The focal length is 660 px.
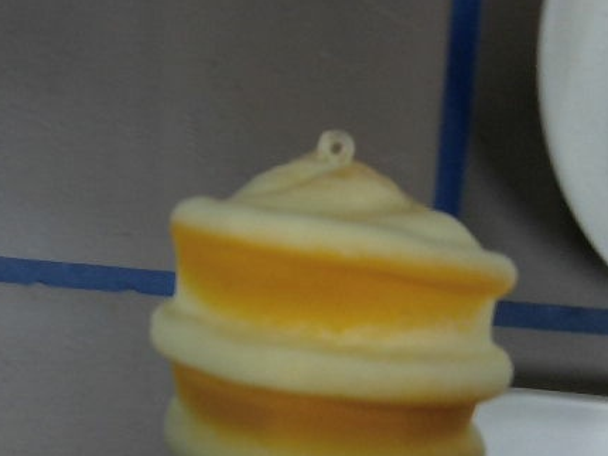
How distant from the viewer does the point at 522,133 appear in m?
0.24

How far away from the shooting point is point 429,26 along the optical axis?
236 mm

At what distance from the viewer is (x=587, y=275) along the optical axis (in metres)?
0.26

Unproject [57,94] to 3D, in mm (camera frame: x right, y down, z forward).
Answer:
(-92, -50, 238)

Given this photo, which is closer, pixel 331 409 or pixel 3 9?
pixel 331 409

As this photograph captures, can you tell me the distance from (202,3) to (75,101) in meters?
0.06

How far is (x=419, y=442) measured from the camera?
10.9 centimetres

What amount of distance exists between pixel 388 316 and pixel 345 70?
0.15 m

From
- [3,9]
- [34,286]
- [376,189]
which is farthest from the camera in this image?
[34,286]

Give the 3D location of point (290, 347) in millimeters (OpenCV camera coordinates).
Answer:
(-2, 19, 103)

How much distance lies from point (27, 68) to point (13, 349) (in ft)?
0.36

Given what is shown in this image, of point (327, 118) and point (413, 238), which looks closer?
point (413, 238)

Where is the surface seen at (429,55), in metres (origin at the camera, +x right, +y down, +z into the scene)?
(0.045, -0.062, 0.238)

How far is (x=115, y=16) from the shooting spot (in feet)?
0.76

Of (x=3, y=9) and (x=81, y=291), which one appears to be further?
(x=81, y=291)

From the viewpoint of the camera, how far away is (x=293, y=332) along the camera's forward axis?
0.347ft

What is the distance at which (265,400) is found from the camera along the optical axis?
10.1cm

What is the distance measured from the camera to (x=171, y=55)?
23.6 cm

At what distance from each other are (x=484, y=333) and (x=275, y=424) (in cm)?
8.0

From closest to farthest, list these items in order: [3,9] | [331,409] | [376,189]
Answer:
1. [331,409]
2. [376,189]
3. [3,9]

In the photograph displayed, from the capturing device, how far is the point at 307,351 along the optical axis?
10.3cm

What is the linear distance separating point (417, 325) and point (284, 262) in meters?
0.03

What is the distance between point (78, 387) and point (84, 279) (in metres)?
0.04
